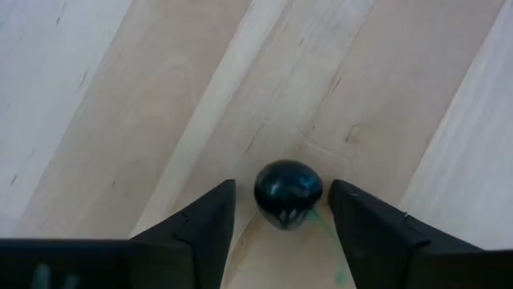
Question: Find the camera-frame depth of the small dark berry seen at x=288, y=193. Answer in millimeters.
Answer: Roughly 93 mm.

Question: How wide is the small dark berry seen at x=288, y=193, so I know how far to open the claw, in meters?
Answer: Roughly 0.024 m.

